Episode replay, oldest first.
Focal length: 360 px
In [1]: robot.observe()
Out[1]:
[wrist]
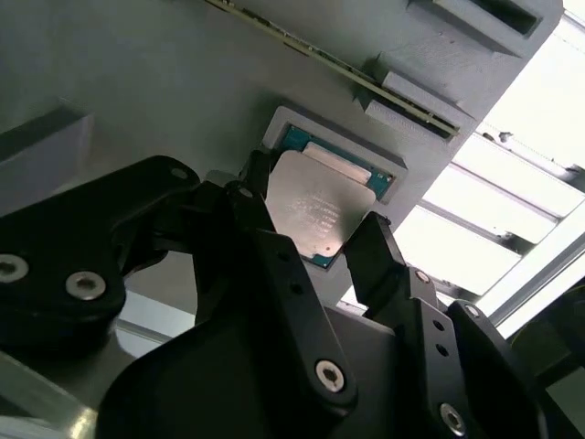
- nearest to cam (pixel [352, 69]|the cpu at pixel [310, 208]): pixel [352, 69]
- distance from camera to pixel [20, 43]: 136 mm
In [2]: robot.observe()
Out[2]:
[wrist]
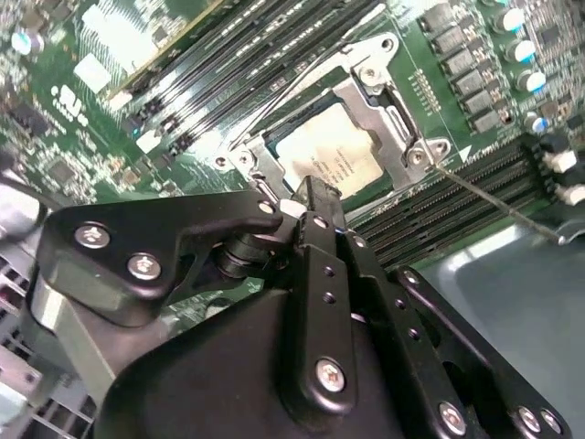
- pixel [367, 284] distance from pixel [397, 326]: 18 mm
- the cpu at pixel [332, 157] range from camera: 177 mm
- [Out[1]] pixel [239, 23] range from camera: 129 mm
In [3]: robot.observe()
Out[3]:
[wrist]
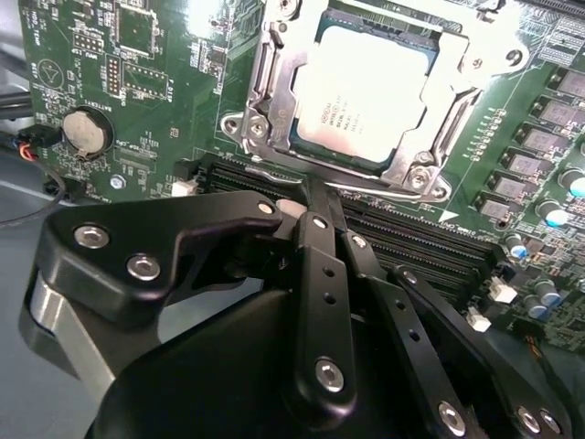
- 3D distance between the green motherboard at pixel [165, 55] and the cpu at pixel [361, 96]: 82 mm
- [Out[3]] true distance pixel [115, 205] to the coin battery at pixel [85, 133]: 109 mm
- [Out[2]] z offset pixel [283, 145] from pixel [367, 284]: 74 mm
